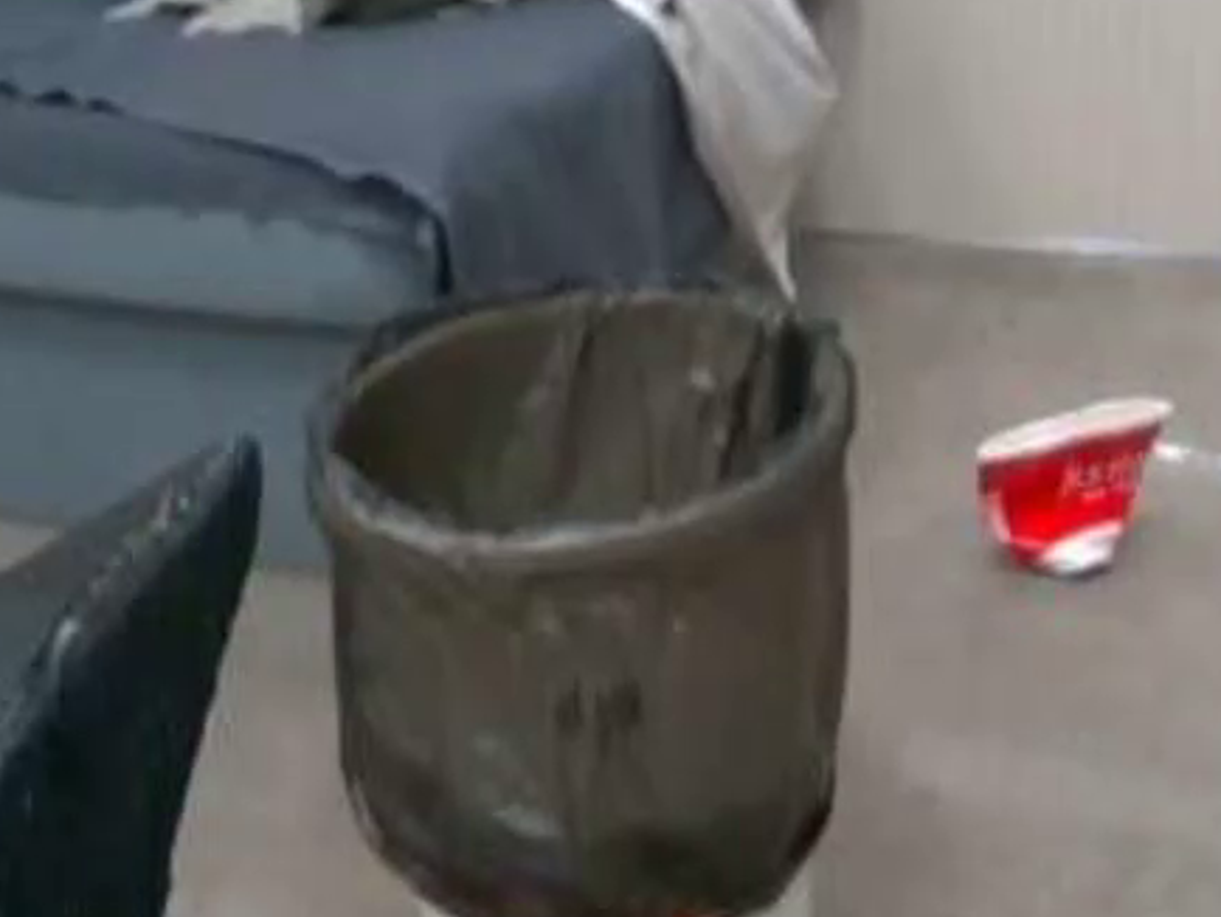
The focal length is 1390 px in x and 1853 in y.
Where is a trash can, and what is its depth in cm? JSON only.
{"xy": [597, 699], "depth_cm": 54.5}
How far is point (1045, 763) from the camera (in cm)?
83.7
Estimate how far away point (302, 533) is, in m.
1.080
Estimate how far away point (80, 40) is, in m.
1.246
